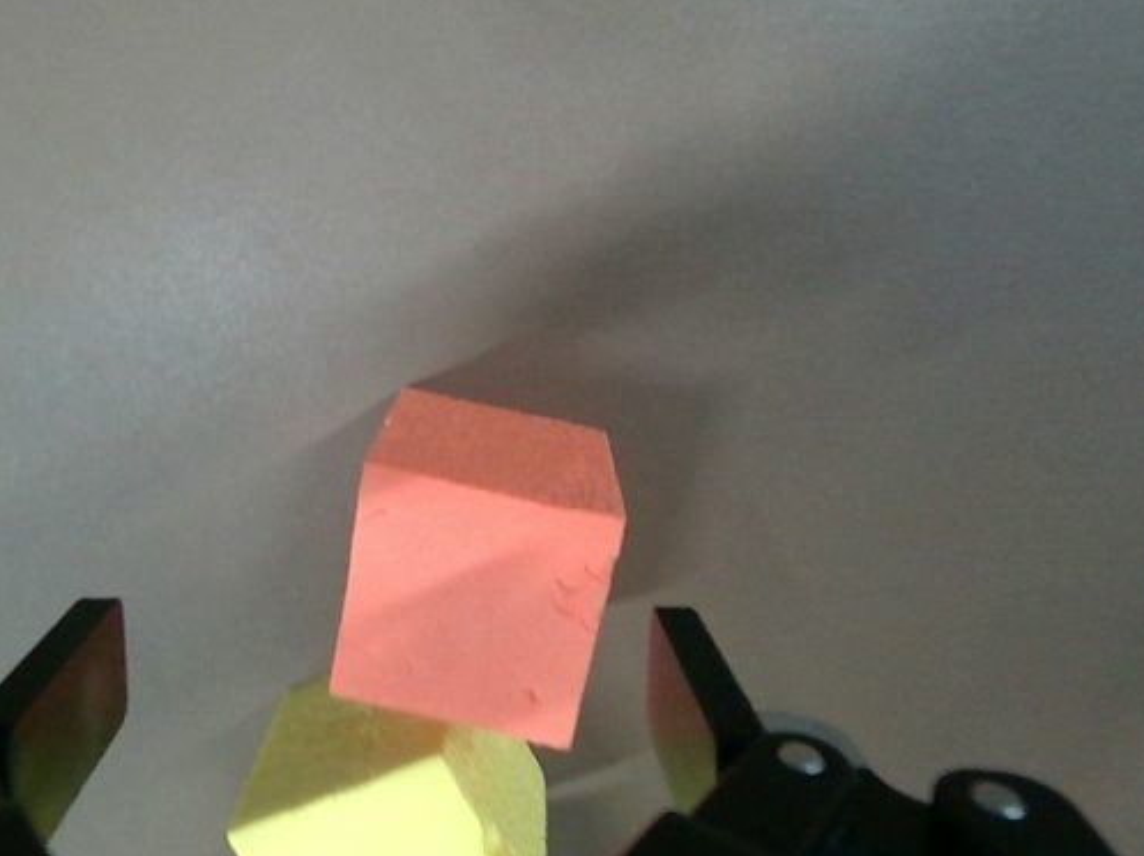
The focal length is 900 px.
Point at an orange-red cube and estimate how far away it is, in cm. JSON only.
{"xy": [470, 597], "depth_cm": 20.5}
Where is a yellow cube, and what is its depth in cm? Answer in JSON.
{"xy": [387, 797], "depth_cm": 21.9}
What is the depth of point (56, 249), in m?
0.26
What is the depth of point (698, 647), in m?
0.13
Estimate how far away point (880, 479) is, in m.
0.25
